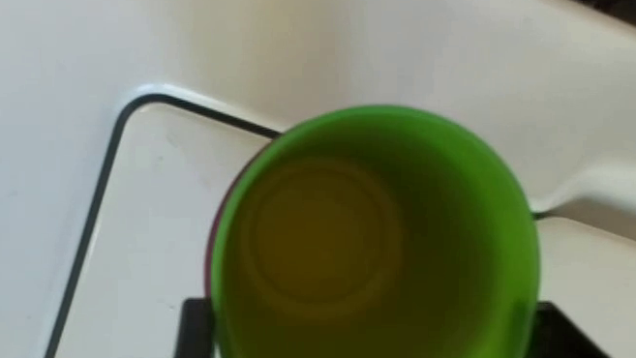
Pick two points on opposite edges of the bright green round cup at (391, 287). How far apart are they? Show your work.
Real size ≈ 7.7 cm
Edge pixels: (207, 287), (537, 287)
Size in the image = 537 − 207 = 330 px
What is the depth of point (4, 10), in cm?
24.8
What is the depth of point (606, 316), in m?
0.310
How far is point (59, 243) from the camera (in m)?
0.275
